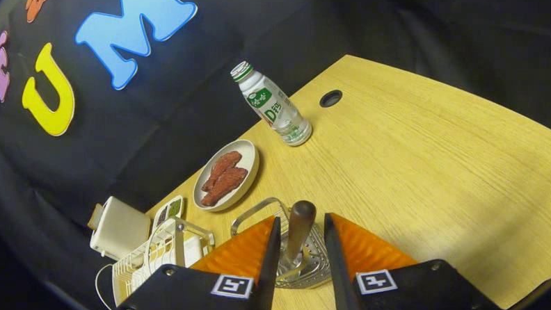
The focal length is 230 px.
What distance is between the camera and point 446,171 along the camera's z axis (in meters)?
0.205

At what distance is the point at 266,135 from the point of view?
0.532m

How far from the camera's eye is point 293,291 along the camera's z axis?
0.230 metres

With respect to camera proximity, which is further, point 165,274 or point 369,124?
point 369,124

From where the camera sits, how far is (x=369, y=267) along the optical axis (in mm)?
86

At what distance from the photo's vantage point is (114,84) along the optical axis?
20.53 inches

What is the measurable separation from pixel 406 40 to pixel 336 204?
62.0 centimetres

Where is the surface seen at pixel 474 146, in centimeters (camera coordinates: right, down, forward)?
(22.9, -0.2, 19.2)

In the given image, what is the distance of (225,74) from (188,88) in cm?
11.8

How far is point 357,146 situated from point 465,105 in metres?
0.177

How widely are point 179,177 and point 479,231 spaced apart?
0.790m

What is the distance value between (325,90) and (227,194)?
0.346 metres

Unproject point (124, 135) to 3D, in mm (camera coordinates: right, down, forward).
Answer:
(-487, -53, 612)

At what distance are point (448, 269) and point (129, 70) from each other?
741 millimetres

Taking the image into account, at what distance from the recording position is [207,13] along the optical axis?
1.526 feet

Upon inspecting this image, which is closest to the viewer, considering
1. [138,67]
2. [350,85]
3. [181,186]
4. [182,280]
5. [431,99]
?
[182,280]

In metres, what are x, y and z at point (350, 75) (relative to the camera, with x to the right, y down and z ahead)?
(0.170, -0.206, 0.469)

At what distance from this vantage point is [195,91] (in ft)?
1.941

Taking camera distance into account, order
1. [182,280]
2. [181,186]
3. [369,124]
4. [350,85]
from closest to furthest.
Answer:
1. [182,280]
2. [369,124]
3. [350,85]
4. [181,186]

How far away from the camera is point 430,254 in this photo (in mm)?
166

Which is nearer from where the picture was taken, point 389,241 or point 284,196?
point 389,241

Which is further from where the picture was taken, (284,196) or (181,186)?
(181,186)

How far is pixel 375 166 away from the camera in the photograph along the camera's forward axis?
0.930 ft
